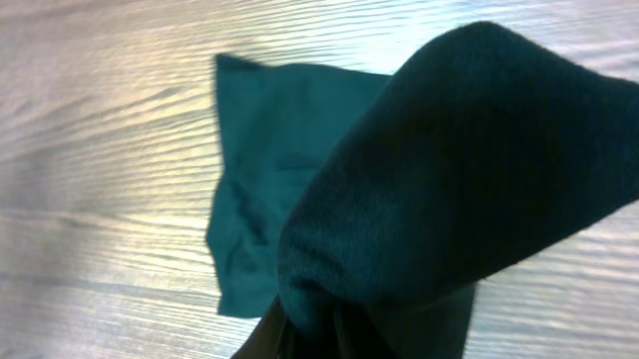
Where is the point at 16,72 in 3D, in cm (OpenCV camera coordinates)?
(-33.0, -11.7, 35.0)

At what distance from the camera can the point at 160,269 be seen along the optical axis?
316 millimetres

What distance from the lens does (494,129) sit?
0.11 meters

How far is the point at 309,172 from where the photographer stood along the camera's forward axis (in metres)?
0.27

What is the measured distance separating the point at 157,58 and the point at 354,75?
7.37 inches

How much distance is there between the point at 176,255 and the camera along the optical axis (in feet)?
1.02

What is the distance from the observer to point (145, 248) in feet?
1.05

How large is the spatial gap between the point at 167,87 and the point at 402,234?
28.1 cm

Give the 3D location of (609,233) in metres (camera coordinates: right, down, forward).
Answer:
(0.193, 0.036, 0.218)

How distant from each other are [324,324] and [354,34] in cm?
23.2

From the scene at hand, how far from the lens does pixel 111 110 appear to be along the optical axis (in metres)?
0.32

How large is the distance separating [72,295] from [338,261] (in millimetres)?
391

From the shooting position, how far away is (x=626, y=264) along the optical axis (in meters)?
0.22

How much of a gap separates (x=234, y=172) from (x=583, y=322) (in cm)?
28.3

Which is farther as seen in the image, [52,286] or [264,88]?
[52,286]

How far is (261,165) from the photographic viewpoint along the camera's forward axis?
279 mm

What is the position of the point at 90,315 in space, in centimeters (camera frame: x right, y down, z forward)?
(-24.4, 14.4, 34.4)

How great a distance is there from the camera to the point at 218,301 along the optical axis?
30.0 cm

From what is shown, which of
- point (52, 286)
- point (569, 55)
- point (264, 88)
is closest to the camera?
point (569, 55)

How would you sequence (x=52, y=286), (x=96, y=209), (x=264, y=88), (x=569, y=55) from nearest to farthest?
(x=569, y=55) < (x=264, y=88) < (x=96, y=209) < (x=52, y=286)

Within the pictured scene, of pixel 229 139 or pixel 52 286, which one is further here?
pixel 52 286

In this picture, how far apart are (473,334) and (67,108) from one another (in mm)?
431

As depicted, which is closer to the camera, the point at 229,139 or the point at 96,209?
the point at 229,139
